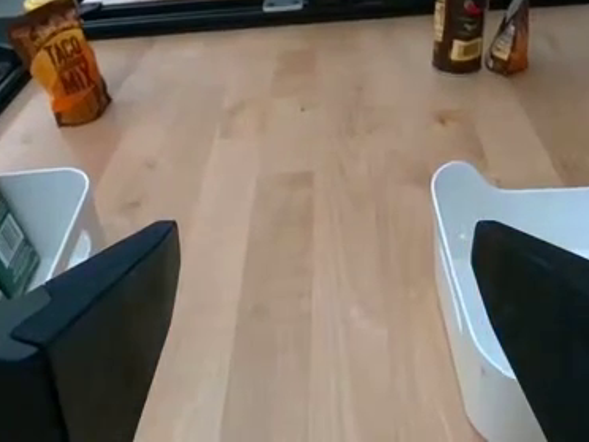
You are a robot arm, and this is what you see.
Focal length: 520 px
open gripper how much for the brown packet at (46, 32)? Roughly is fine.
approx. 6 centimetres
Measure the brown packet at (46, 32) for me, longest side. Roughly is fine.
approx. 12 centimetres
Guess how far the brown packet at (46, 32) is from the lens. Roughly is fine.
approx. 48 centimetres
